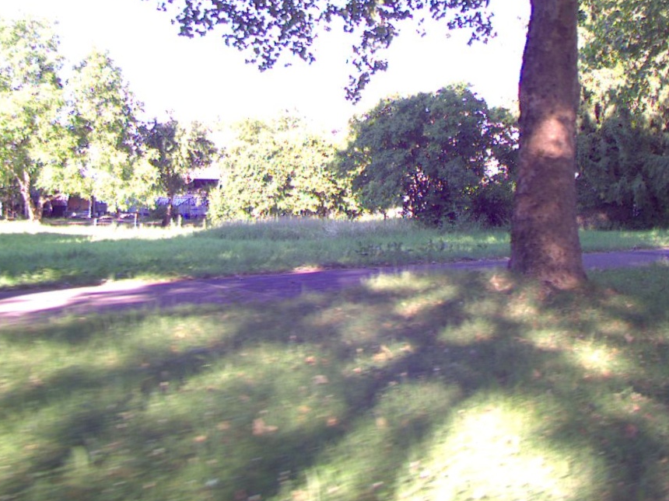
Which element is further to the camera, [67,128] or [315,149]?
[315,149]

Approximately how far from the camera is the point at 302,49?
16119 mm

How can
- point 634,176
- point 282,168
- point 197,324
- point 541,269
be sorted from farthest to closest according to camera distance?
point 282,168, point 634,176, point 541,269, point 197,324

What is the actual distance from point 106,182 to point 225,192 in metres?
7.71

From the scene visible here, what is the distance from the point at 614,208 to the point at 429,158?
619 inches

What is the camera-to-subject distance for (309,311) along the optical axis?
8.37 metres

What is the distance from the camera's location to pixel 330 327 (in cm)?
741

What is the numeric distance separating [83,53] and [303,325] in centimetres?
4341

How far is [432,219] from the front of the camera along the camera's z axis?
36613mm

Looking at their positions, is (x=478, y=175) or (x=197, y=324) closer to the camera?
(x=197, y=324)

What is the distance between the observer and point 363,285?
994 centimetres

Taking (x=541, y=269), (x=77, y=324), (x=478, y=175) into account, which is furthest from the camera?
(x=478, y=175)

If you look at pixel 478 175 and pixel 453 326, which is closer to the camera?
pixel 453 326

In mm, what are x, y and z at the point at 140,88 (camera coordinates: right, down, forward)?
(-12766, -10213, 49538)

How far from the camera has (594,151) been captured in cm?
4704

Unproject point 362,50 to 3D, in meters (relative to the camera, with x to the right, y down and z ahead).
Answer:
(0.57, -4.11, 16.31)

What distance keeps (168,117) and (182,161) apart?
11.0 feet

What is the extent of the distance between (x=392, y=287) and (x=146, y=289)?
3.32 meters

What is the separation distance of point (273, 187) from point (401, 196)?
17.0 meters

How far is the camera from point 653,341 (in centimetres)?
756

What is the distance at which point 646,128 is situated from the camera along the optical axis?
1731 inches

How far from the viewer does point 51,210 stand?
2444 inches

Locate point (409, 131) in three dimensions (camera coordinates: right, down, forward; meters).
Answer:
(3.54, -5.46, 36.87)
